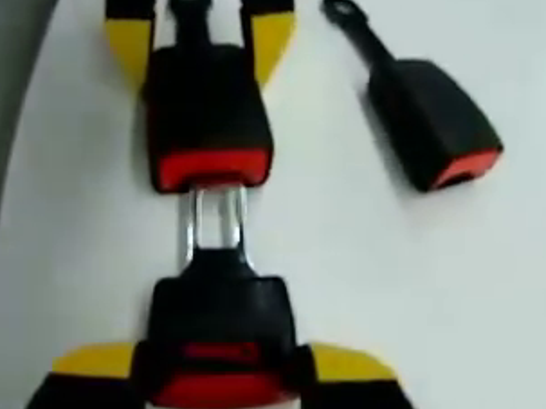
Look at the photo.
the spot at pixel x=33, y=251 depth from viewpoint (millimeters) ... 135
the spot at pixel x=372, y=249 z distance from camera (millimeters) ... 164
depth order the spot at pixel x=45, y=65 vs the spot at pixel x=146, y=254 - farther ... spot at pixel x=45, y=65
closest between the spot at pixel x=146, y=236 and the spot at pixel x=525, y=260 ... spot at pixel x=146, y=236
range the spot at pixel x=146, y=236 to the spot at pixel x=372, y=249 (millimeters) ... 96
